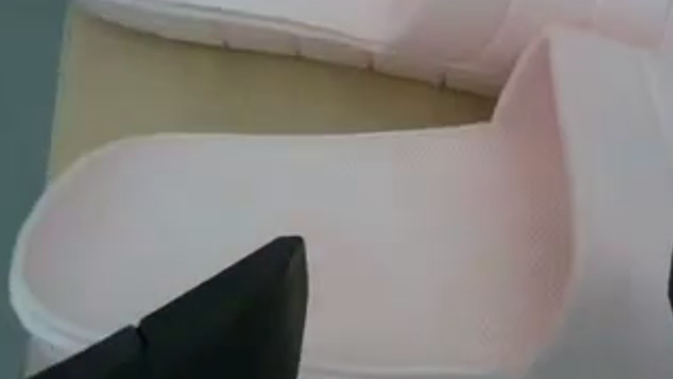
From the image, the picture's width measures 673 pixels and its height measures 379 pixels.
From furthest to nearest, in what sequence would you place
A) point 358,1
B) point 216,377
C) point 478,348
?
1. point 358,1
2. point 478,348
3. point 216,377

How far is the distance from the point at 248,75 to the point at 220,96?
0.038ft

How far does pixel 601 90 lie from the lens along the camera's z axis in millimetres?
161

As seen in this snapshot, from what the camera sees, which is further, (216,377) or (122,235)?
(122,235)

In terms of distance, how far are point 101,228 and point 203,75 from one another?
2.74 inches

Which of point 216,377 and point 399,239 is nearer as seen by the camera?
point 216,377

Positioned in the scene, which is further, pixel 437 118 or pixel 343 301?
pixel 437 118

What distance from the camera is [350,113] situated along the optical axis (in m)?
0.229

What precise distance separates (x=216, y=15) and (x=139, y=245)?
0.248ft

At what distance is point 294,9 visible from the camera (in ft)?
0.700

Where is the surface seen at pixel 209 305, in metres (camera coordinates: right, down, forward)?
(-0.014, 0.013, 0.083)

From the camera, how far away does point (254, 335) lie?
0.084 m

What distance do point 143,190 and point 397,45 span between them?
82mm

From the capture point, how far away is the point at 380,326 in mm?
172

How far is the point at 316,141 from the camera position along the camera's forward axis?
19.7 cm

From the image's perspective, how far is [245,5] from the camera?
0.708 feet

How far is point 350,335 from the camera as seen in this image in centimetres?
17.3

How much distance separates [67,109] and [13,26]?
134.4cm

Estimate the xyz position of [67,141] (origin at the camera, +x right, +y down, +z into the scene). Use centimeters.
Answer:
(-8.6, -1.6, 23.4)

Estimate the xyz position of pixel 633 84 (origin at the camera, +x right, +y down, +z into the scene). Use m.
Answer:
(0.074, -0.026, 0.162)

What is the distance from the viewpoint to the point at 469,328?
0.163 meters

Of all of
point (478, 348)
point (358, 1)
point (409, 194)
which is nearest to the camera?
point (478, 348)
